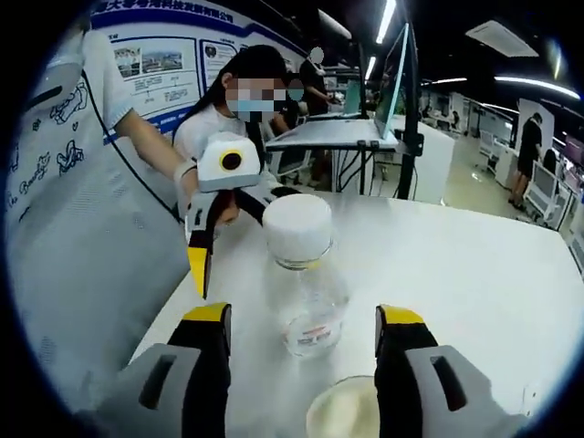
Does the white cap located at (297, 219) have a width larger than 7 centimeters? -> Nope
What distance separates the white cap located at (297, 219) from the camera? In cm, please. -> 8.2 centimeters
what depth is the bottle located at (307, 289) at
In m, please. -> 0.098 meters
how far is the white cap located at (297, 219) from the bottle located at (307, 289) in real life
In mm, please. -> 41 millimeters
